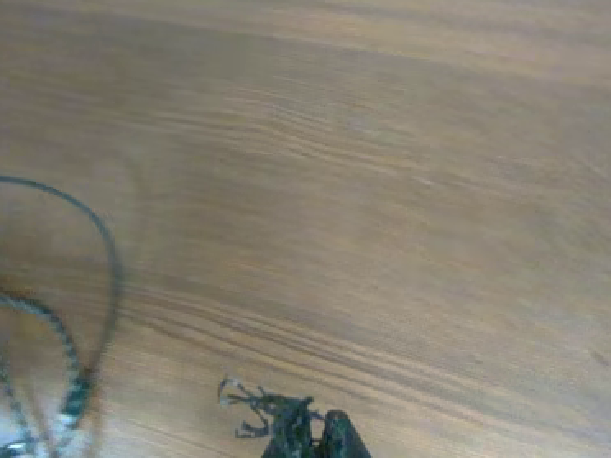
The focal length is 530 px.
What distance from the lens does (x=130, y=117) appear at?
47.5cm

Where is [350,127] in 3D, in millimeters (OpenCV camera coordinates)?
(38, -83, 439)

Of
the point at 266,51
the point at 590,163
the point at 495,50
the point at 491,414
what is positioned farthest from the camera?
the point at 266,51

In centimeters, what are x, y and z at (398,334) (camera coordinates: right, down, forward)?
(7.0, 7.8, 39.4)

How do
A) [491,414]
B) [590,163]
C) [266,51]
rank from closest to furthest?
[491,414]
[590,163]
[266,51]

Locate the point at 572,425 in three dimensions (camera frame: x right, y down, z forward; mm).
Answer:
(186, 137, 360)

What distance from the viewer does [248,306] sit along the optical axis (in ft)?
1.373

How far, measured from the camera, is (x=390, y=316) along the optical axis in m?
0.399

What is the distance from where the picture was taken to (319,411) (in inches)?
15.40

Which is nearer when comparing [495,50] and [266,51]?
[495,50]

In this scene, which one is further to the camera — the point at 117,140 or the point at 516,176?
the point at 117,140

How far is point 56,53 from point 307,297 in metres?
0.332

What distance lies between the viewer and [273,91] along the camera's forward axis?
1.504 ft

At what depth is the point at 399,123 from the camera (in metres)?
0.433

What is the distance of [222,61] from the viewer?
0.473m

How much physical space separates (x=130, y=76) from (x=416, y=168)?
26.8 cm

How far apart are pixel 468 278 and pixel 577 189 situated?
0.107 m

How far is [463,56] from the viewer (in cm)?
43.8

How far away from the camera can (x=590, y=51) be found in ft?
1.381

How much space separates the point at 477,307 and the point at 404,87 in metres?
0.187

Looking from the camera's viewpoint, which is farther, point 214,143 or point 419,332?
point 214,143

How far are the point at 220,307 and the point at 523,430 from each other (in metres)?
0.240
